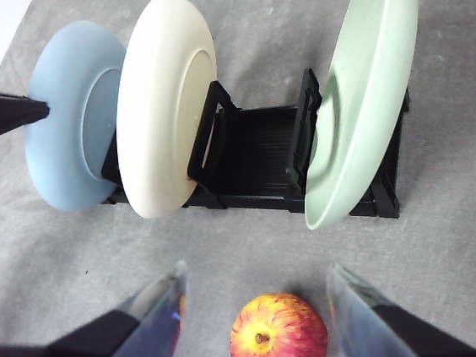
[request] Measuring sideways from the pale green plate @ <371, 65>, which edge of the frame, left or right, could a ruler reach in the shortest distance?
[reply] right
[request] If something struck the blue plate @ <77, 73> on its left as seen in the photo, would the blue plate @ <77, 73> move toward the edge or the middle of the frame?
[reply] the middle
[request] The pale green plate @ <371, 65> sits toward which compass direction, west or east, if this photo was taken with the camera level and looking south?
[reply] west
